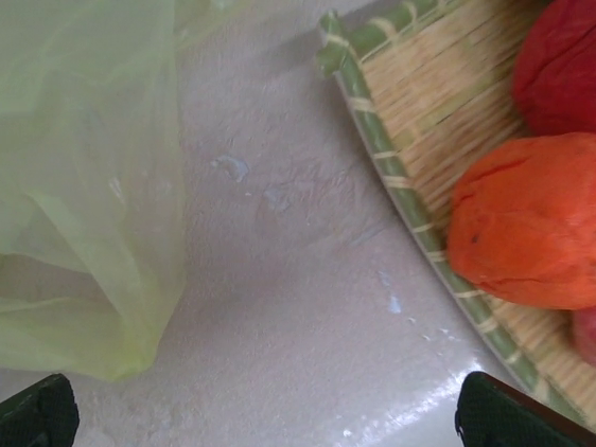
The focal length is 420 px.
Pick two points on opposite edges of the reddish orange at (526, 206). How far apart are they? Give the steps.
Actual size ~ 5.5 cm
Edge pixels: (526, 139), (526, 304)
Apparent size = 304 - 139 = 165 px
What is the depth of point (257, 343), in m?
0.168
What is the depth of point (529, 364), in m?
0.162
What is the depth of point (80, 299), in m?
0.163
